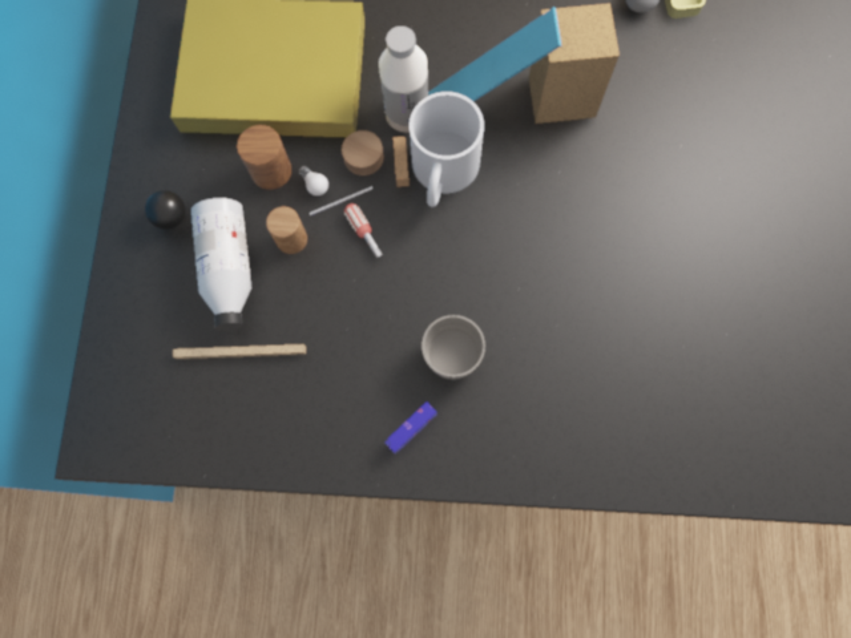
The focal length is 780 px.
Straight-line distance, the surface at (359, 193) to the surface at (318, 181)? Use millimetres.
51mm

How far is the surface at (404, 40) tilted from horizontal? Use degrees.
1 deg

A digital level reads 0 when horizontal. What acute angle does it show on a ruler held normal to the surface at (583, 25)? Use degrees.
90 deg

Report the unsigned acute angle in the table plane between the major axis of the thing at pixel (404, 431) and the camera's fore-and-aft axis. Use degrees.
50 deg

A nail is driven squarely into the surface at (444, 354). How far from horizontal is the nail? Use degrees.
90 deg

